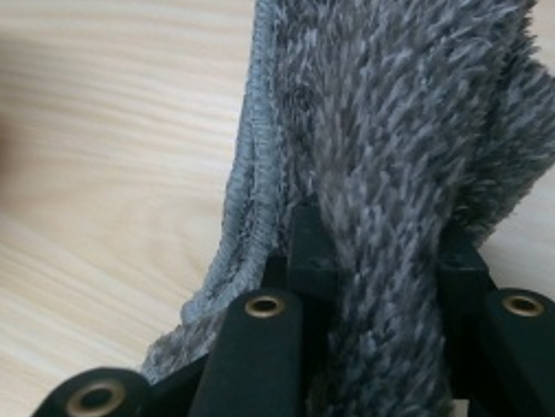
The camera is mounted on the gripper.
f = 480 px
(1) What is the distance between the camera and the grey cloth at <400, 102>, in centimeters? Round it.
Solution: 8 cm
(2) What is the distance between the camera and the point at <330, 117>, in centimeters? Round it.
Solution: 9 cm
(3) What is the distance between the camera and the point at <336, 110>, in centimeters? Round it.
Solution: 8 cm
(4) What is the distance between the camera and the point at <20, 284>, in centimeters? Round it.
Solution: 20 cm
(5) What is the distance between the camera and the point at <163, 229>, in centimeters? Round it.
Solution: 20 cm
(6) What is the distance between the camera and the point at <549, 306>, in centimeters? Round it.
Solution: 7 cm
